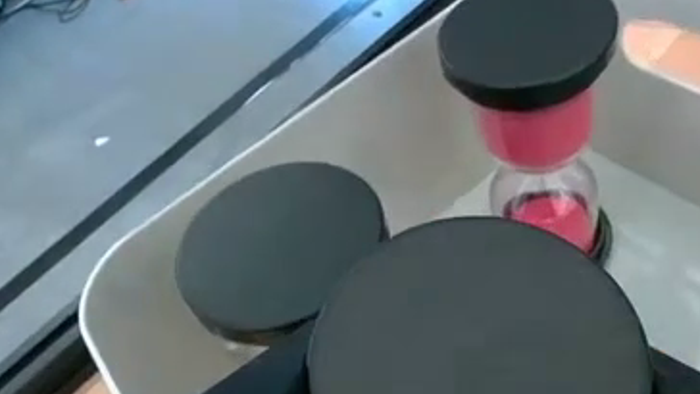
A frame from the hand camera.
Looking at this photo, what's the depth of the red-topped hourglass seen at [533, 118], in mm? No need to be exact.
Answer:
164 millimeters.
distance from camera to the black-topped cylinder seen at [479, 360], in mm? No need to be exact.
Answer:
82 millimeters.
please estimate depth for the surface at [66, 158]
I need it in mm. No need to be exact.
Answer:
1932 millimeters.
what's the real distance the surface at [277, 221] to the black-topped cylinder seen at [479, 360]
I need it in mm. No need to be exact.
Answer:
68 millimeters.
